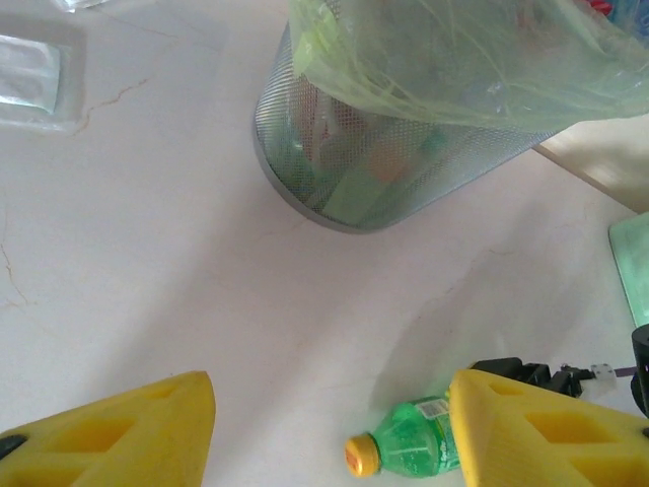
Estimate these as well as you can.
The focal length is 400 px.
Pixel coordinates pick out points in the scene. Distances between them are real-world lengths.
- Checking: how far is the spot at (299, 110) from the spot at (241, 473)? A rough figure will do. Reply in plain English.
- I'd say 28 cm.
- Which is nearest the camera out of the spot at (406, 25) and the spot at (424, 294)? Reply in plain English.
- The closer one is the spot at (406, 25).
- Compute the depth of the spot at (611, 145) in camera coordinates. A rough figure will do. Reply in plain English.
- Around 65 cm.
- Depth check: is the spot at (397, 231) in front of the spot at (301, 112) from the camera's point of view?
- No
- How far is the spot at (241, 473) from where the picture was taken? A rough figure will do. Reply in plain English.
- Roughly 30 cm.
